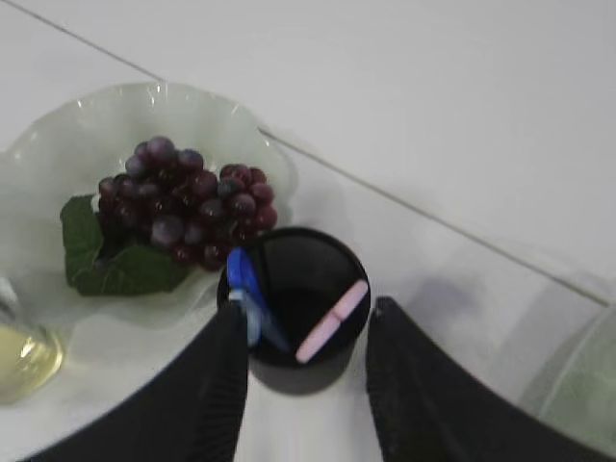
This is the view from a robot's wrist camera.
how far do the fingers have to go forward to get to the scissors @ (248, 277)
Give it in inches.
4.6 in
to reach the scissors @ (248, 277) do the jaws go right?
Nope
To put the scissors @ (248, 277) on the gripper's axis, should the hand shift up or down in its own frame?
Down
